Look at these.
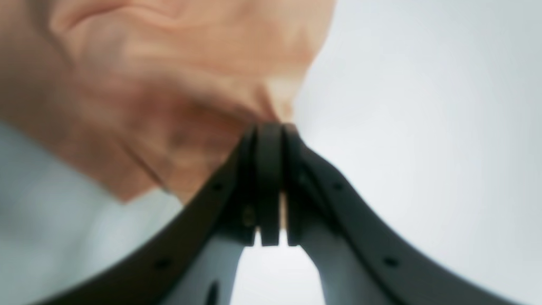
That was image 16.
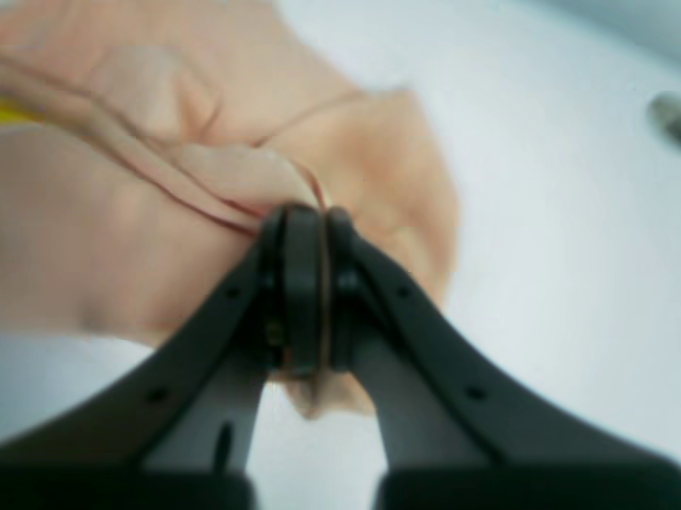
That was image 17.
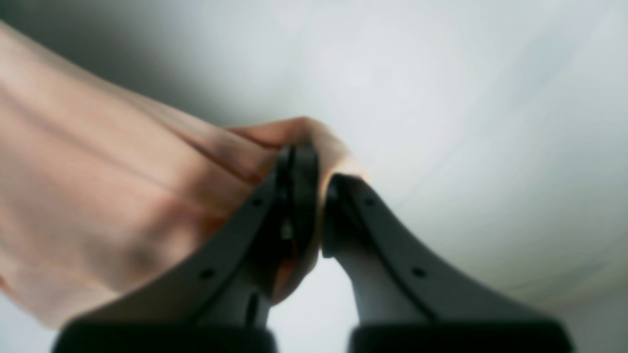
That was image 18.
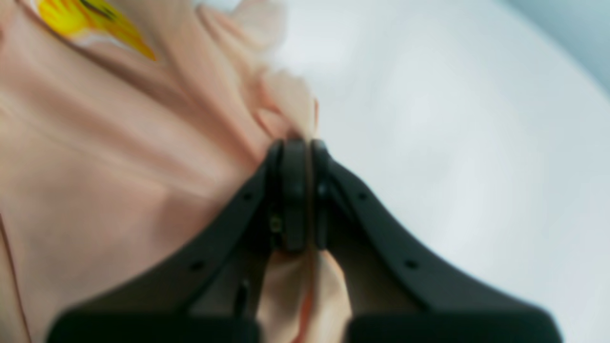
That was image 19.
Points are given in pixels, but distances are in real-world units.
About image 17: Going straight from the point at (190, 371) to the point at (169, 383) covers 0.4 centimeters.
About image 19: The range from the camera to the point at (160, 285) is 5.2 centimeters.
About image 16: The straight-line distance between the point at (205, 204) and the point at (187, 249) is 1.7 centimeters.
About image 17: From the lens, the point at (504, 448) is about 4.9 centimeters away.
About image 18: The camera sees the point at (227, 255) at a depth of 6.5 centimeters.
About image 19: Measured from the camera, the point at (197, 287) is 5.1 centimeters away.
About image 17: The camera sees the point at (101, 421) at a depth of 5.1 centimeters.
